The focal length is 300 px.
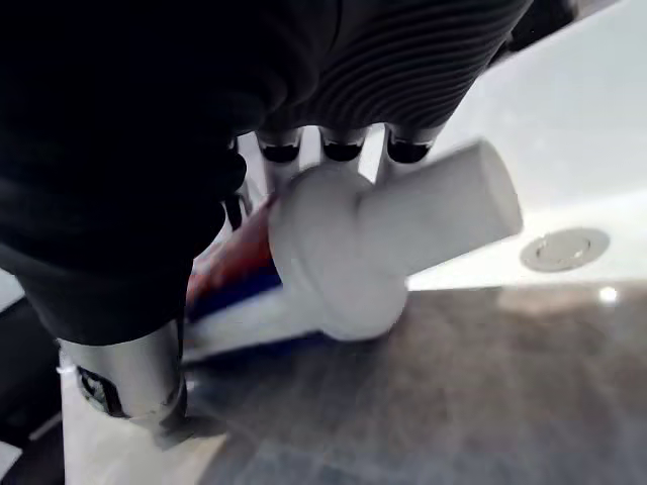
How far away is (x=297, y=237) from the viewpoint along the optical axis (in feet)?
0.272

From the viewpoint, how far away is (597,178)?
0.252m

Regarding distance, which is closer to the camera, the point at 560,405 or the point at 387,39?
the point at 387,39

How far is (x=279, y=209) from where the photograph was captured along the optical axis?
87 millimetres

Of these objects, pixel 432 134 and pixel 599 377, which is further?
pixel 432 134

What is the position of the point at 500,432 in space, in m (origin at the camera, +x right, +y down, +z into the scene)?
(0.046, 0.045, 0.076)

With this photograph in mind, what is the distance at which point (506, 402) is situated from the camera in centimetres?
8.6

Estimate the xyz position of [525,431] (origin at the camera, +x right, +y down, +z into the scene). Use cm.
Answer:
(5.0, 4.3, 7.3)

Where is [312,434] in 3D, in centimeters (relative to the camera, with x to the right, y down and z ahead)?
(-0.1, 5.0, 8.5)

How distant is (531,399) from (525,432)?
0.72 inches

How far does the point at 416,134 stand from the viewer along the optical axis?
10.3 cm

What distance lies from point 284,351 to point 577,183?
0.296 metres

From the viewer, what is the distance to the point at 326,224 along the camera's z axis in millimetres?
87

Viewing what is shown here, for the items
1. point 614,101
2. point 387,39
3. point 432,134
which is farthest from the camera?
point 614,101

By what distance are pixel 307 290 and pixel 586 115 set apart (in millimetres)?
301

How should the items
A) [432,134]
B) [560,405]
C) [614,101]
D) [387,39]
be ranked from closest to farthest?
[387,39], [560,405], [432,134], [614,101]

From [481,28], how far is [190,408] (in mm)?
114

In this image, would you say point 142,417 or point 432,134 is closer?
point 142,417

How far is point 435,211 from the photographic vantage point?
0.276 ft

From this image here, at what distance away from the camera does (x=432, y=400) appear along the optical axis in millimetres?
88

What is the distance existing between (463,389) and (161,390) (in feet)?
0.277

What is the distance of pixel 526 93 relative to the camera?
10.41 inches

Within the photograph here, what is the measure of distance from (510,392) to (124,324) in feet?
0.336
